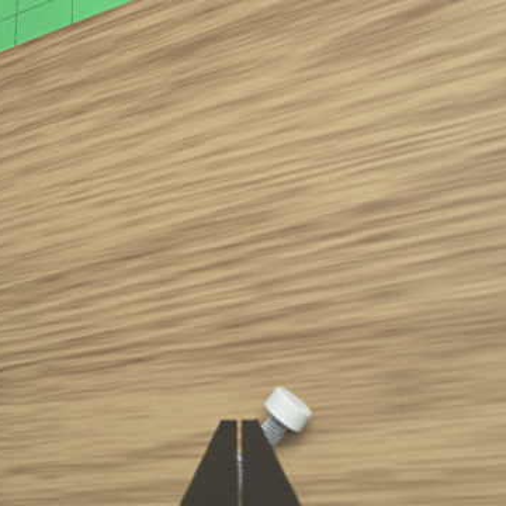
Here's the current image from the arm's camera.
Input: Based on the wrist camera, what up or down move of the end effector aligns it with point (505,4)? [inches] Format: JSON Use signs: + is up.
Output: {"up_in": 4}
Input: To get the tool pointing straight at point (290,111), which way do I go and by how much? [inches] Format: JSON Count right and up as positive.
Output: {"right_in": 1, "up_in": 3}
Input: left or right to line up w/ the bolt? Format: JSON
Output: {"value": "right"}
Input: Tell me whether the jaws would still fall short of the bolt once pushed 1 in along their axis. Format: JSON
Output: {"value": false}
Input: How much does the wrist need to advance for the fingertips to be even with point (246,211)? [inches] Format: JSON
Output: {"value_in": 2}
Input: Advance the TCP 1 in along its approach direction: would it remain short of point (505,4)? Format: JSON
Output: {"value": true}
